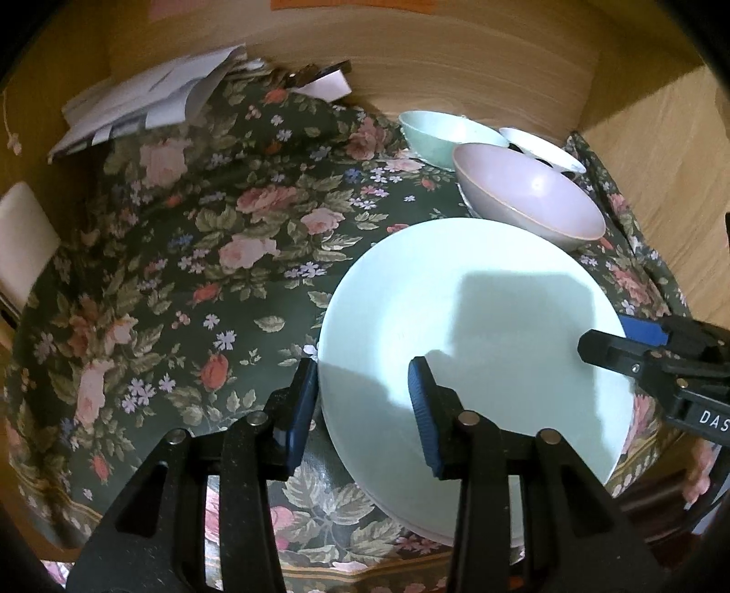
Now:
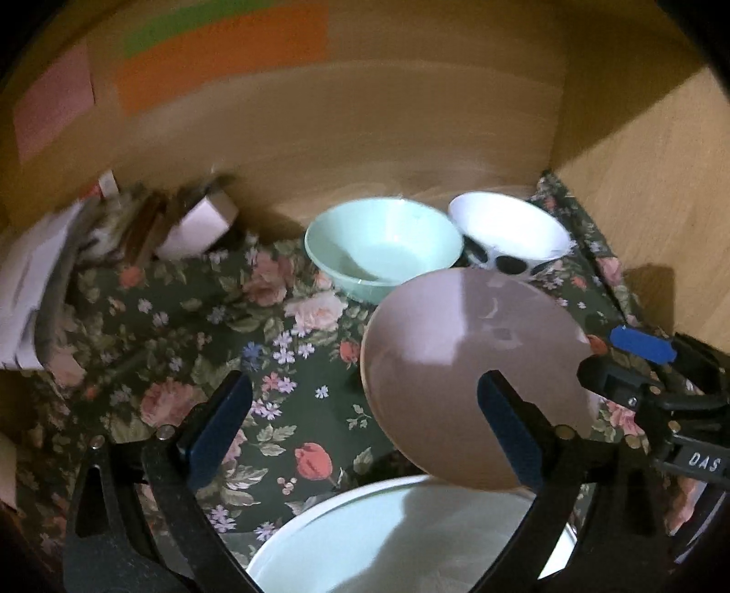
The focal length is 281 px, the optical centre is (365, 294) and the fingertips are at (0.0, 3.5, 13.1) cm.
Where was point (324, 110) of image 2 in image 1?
[424, 43]
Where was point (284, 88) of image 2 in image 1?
[399, 22]
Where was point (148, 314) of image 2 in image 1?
[276, 127]
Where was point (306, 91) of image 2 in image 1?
[414, 28]
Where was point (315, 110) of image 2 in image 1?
[418, 42]
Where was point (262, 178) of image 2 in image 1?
[369, 76]
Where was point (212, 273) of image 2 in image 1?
[333, 115]
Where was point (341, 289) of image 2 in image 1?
[417, 158]
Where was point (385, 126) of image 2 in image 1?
[464, 65]
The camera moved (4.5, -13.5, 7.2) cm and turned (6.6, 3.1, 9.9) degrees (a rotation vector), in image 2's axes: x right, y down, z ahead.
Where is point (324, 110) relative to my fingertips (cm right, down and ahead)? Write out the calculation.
Match in image 1: (424, 43)
Lens distortion: too large to triangulate
Estimated depth ~ 22.2 cm
Right of the camera ~ -3.9 cm
Down from the camera ~ -17.4 cm
Offset = (right, down, depth) - fingertips = (-3.9, -17.4, 22.2) - (0.0, 3.5, 13.1) = (-3.9, -20.9, 9.1) cm
Between the fingers? no
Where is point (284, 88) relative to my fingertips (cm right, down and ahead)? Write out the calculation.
Match in image 1: (399, 22)
Lens distortion: too large to triangulate
Estimated depth ~ 19.5 cm
Right of the camera ~ -7.3 cm
Down from the camera ~ -18.6 cm
Offset = (right, down, depth) - fingertips = (-7.3, -18.6, 19.5) - (0.0, 3.5, 13.1) = (-7.3, -22.1, 6.4) cm
Between the fingers? no
